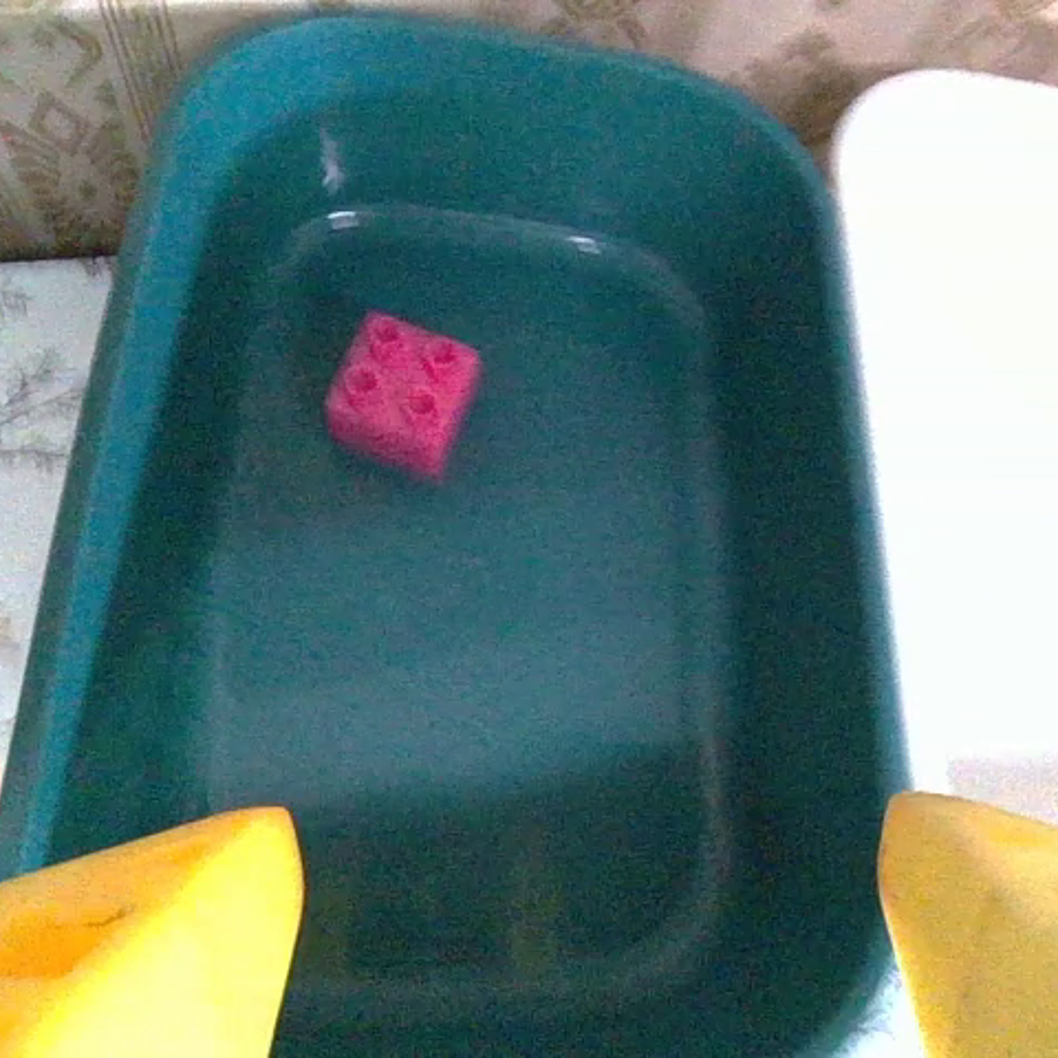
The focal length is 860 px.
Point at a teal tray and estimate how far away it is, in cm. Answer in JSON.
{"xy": [523, 662], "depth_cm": 22.9}
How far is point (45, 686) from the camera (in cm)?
14.7
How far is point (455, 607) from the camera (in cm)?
23.0
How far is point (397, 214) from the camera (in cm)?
25.9
